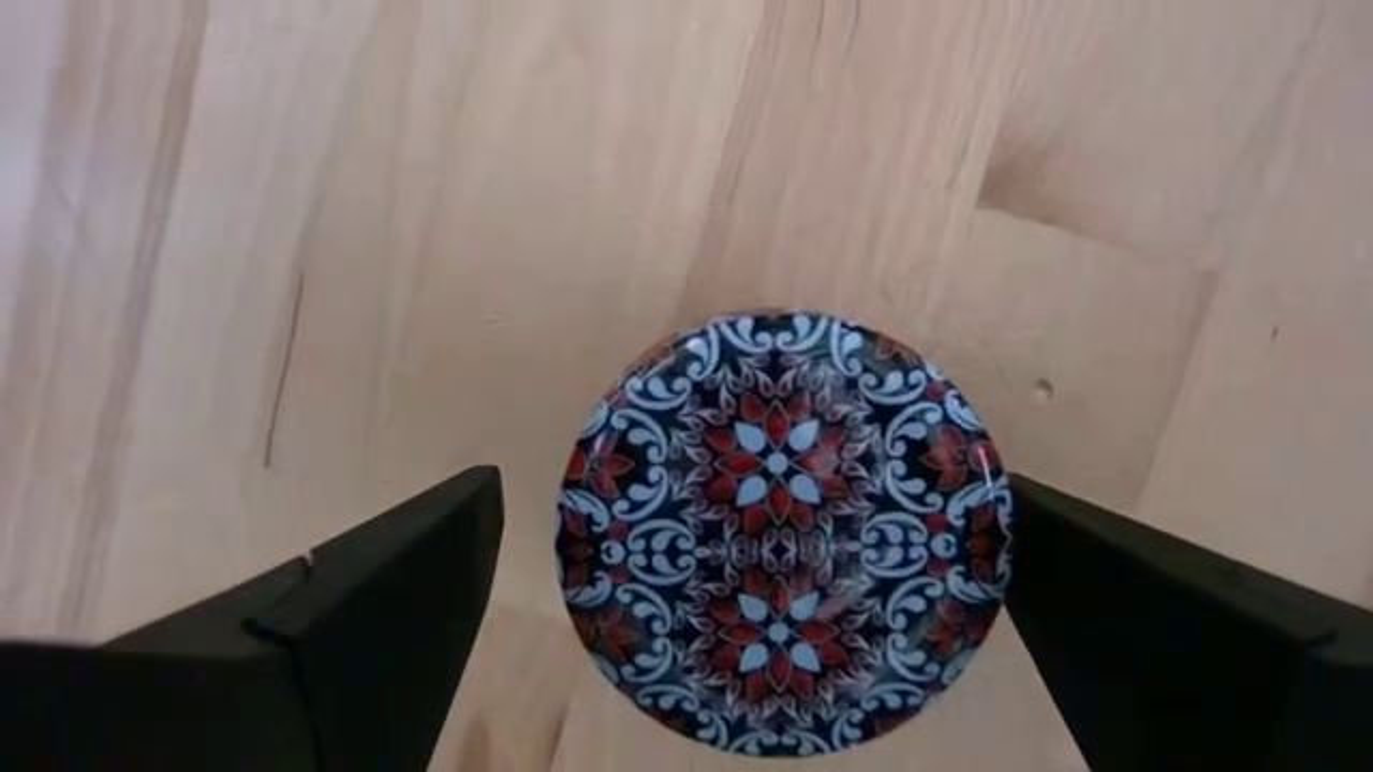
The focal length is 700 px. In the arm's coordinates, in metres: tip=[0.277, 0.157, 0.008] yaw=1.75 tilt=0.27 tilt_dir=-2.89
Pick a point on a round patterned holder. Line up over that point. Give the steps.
Round patterned holder: at (784, 502)
Where the gripper would land: (751, 503)
Offset right in the picture ~ 0.002 m
Offset up in the picture ~ 0.006 m
Picture right, in the arm's axes = (cos(yaw), sin(yaw)) = (cos(1.75), sin(1.75)) = (-0.178, 0.984)
Picture up, in the arm's axes = (-sin(yaw), cos(yaw)) = (-0.984, -0.178)
Move = offset right * picture right + offset up * picture up = 0.002 * (-0.178, 0.984) + 0.006 * (-0.984, -0.178) = (-0.006, 0.001) m
Goal = tip + move = (0.277, 0.157) + (-0.006, 0.001) = (0.271, 0.158) m
Length of the move = sqrt((-0.006)**2 + 0.001**2) = 0.006 m
Already lined up (within 0.02 m)? 0.006 < 0.02, so yes
